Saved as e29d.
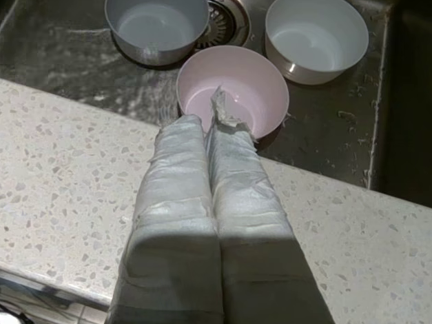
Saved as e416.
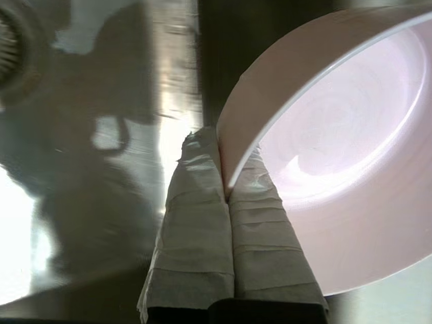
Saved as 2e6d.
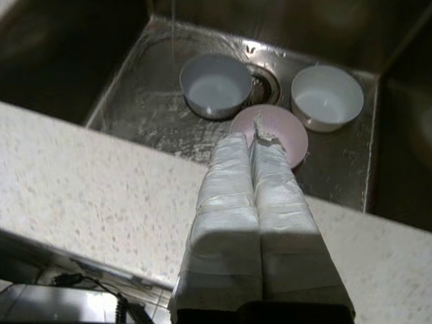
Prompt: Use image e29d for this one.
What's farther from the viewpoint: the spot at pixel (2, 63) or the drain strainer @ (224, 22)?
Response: The drain strainer @ (224, 22)

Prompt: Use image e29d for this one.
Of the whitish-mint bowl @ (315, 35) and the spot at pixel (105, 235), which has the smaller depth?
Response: The spot at pixel (105, 235)

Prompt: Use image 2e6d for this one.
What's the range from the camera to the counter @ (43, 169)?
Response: 24.9 cm

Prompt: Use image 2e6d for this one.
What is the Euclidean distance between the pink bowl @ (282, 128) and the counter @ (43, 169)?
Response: 38.7 cm

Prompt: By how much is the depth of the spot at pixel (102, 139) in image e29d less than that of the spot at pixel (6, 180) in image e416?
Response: 11.1 cm

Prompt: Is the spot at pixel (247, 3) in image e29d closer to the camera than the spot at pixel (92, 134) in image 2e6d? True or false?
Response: False

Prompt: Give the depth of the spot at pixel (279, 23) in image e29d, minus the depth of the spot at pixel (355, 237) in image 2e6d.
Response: 34.6 cm

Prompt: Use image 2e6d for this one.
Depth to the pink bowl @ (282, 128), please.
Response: 54.4 cm

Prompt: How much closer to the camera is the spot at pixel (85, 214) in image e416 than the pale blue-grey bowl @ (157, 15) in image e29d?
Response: 18.1 cm

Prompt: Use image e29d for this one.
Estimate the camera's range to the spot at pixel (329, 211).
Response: 23.4 cm

